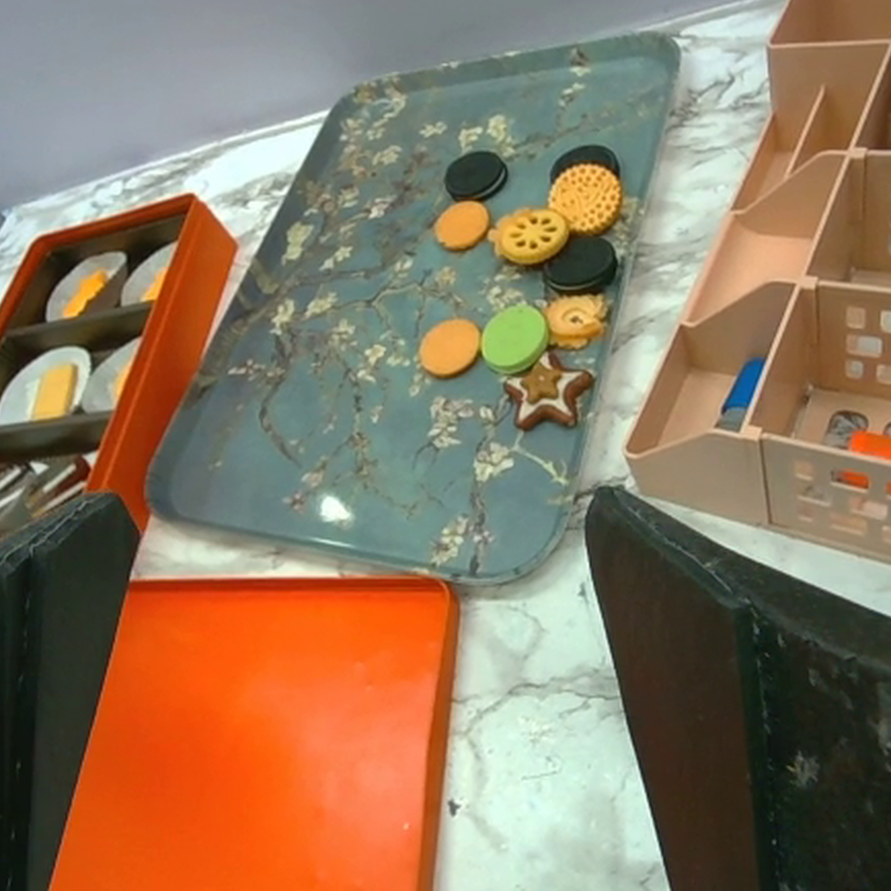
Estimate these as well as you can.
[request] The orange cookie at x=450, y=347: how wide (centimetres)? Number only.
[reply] 4.0
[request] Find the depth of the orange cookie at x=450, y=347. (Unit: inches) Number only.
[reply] 20.6
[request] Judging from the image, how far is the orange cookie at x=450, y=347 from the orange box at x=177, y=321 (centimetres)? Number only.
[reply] 22.4
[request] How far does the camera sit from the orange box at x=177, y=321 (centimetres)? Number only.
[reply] 61.7
